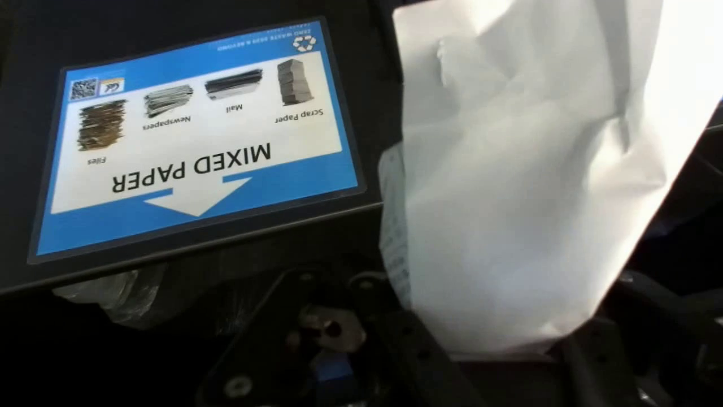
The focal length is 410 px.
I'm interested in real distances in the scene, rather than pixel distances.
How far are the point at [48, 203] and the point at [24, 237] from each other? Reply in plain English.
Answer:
Straight line: 1.3 inches.
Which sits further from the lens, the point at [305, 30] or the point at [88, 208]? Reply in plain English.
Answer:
The point at [305, 30] sits farther back.
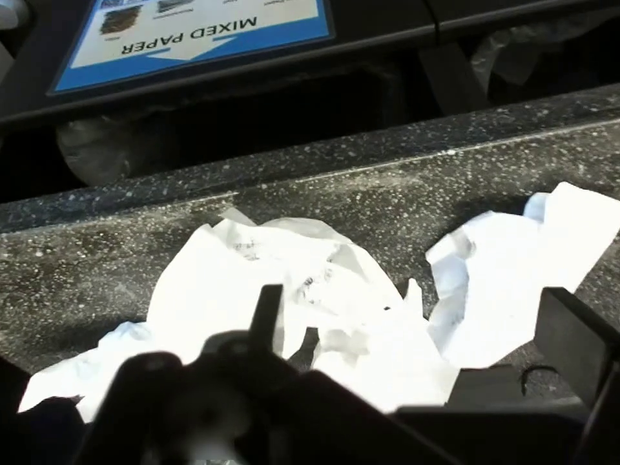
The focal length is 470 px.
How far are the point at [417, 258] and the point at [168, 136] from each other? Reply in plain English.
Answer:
Straight line: 14.0 inches.
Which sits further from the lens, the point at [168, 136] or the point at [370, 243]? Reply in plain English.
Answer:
The point at [168, 136] sits farther back.
